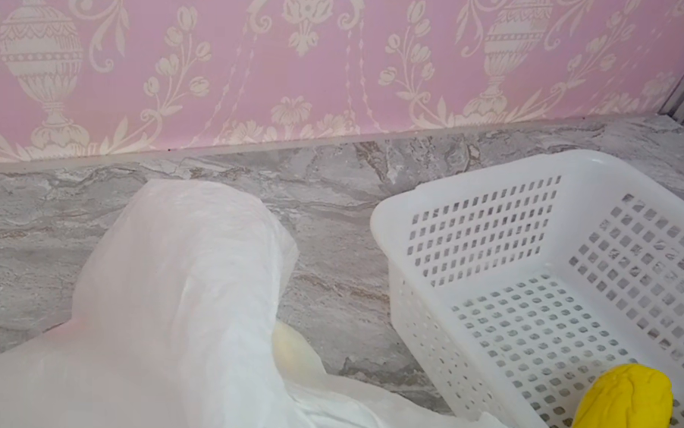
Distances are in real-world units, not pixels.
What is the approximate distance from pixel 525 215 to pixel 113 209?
397 millimetres

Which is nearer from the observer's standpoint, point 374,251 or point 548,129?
point 374,251

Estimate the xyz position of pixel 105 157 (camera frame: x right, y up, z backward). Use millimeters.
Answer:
(-273, 61, -550)

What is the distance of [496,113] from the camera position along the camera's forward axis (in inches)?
30.37

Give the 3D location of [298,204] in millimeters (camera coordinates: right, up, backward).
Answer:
(-52, 9, -556)

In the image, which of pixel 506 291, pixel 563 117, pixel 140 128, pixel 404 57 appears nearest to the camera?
pixel 506 291

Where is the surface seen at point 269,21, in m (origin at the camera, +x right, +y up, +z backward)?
(-0.083, 0.194, -0.560)

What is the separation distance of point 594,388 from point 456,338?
14.4 centimetres

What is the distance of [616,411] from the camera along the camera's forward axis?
387 mm

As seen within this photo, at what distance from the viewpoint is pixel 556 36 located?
2.380ft

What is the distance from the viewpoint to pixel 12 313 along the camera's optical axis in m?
0.383

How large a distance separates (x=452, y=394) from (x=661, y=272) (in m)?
0.217

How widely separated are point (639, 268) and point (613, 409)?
15.2 cm

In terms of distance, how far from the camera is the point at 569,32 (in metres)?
0.729

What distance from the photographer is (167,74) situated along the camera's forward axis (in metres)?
0.549

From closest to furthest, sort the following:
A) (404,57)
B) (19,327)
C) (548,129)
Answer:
(19,327) < (404,57) < (548,129)

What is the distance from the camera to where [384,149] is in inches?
26.10

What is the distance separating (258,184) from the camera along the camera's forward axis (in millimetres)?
568

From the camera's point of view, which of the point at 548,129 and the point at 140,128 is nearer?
the point at 140,128

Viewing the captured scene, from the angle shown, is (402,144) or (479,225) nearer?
(479,225)

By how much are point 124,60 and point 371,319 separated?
358 millimetres

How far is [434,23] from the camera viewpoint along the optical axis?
64.4 centimetres

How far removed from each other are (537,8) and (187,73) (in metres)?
0.424
